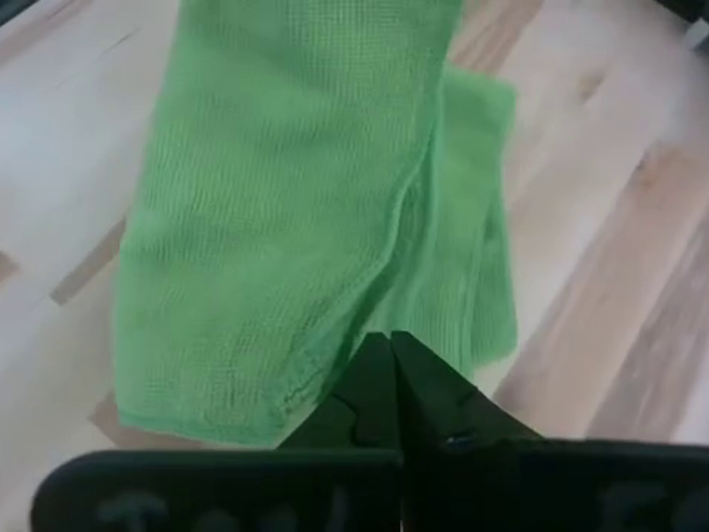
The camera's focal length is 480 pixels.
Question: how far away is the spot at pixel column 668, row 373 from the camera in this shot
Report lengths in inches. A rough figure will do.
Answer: The camera is 9in from the spot at pixel column 668, row 373.

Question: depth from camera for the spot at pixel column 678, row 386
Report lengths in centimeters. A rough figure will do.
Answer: The camera is 24cm from the spot at pixel column 678, row 386.

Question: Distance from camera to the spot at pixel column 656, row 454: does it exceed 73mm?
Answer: no

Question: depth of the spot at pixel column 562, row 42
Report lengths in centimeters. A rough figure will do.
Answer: About 30cm from the camera.

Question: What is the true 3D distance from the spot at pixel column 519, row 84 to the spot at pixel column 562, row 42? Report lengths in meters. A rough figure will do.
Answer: It comes to 0.05m.

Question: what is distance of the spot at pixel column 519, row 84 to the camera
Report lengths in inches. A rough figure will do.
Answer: Somewhere near 11in.

